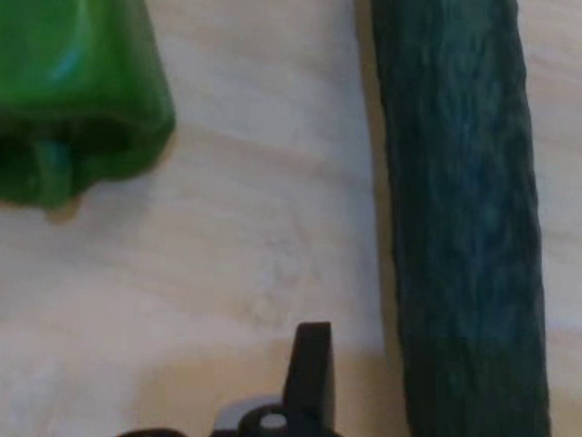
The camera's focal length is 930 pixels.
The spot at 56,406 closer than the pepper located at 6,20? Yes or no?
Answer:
no
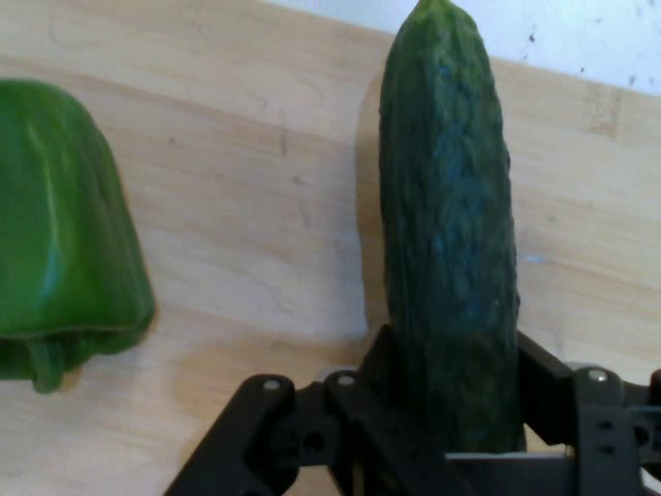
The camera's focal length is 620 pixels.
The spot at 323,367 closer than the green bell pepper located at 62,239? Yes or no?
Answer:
no
